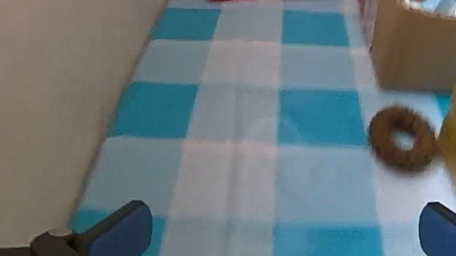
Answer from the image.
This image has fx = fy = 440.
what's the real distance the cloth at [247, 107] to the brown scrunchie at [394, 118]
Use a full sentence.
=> Measured in 3D, the distance from the cloth at [247, 107] to the brown scrunchie at [394, 118] is 0.094 m.
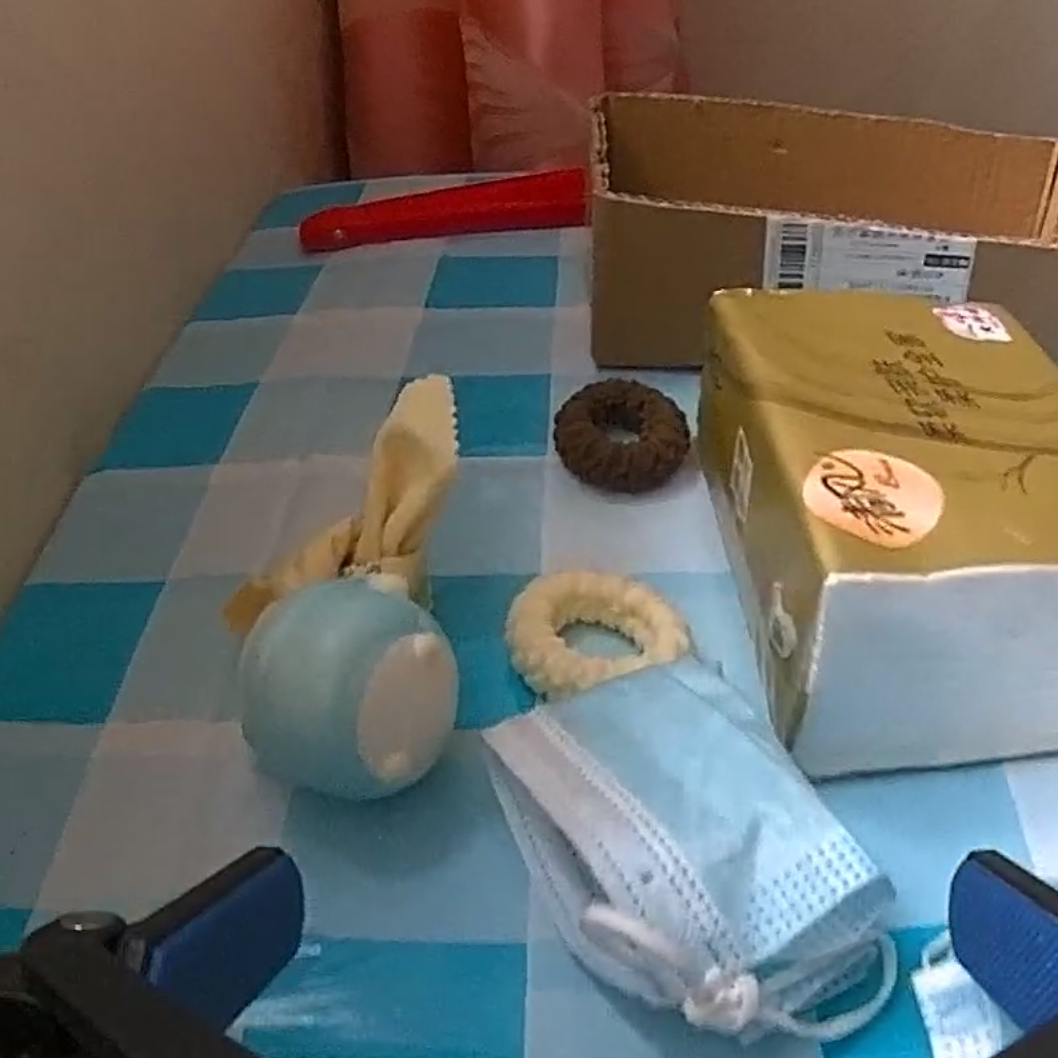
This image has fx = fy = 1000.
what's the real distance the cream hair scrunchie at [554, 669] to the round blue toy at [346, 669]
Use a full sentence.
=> Measured in 3D, the distance from the cream hair scrunchie at [554, 669] to the round blue toy at [346, 669] is 0.058 m.
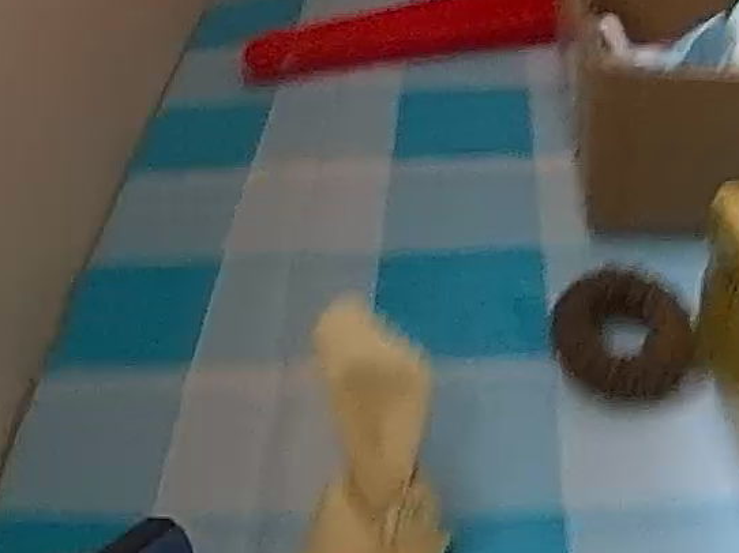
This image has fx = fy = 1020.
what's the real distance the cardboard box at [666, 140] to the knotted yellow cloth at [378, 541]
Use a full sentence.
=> Measured in 3D, the distance from the cardboard box at [666, 140] to the knotted yellow cloth at [378, 541] is 0.159 m.
